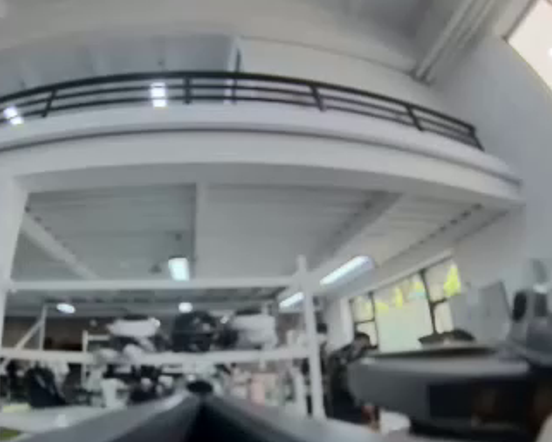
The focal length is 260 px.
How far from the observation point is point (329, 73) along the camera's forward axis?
3394mm

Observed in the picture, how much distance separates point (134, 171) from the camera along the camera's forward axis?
1544 mm

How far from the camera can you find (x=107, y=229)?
2.552 m

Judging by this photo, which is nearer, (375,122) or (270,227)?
(375,122)

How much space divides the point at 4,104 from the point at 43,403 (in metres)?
2.987

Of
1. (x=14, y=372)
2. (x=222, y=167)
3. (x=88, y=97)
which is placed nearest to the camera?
(x=222, y=167)

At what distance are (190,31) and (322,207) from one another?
9.076 feet

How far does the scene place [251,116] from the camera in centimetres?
183.0

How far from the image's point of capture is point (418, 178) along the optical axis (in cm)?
220.5

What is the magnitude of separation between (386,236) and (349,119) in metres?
2.381

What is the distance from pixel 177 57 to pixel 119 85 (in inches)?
67.84

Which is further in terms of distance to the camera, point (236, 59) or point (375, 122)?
point (236, 59)

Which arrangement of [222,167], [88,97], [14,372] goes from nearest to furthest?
[222,167]
[88,97]
[14,372]

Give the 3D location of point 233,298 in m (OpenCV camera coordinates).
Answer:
(-0.327, 0.617, 1.989)

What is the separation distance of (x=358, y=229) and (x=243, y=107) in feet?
6.711

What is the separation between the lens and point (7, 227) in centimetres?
112.5

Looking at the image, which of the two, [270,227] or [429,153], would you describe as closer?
[429,153]

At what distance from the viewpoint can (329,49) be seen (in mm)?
3600

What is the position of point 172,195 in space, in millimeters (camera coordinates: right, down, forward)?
(-938, -263, 2287)

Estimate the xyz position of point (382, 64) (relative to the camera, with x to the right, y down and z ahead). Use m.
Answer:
(1.718, -2.399, 3.889)

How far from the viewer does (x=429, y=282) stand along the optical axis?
175.03 inches

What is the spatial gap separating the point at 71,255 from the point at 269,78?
3.284 m

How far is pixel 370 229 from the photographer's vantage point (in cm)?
324.6
